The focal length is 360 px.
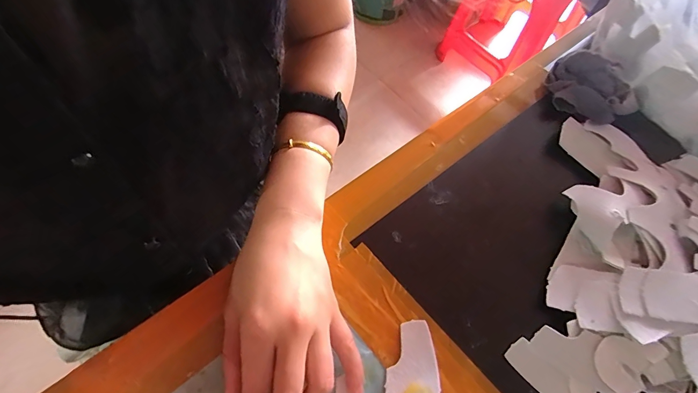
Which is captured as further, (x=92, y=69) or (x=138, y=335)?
(x=138, y=335)

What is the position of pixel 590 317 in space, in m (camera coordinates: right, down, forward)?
(0.179, 0.090, 0.265)

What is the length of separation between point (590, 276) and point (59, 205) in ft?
1.185

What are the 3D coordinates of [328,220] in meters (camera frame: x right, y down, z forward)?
(-0.018, 0.021, 0.308)

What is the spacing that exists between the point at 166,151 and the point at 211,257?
0.188m

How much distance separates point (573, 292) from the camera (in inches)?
10.96

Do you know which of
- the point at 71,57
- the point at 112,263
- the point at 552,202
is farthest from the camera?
the point at 552,202

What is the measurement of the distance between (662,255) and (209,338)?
0.357 m

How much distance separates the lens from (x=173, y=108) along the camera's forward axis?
19.3cm

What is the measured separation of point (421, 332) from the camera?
0.864 feet

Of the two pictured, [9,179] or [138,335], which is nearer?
[9,179]

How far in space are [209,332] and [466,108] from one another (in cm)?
32.0

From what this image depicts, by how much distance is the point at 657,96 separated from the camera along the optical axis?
358 millimetres

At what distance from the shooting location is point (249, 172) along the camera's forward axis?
0.270m

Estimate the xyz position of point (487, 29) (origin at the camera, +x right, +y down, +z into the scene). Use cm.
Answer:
(62.5, -75.3, 161.2)

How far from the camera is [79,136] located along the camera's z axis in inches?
6.75

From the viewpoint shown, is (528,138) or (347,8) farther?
(528,138)

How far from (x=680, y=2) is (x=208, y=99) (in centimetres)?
45.9

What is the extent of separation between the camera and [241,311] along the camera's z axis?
0.227m

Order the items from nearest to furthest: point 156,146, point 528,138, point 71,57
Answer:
point 71,57 < point 156,146 < point 528,138

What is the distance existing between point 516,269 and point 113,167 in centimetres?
29.7

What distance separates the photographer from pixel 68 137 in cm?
16.9

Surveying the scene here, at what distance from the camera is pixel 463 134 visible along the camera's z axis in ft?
1.198
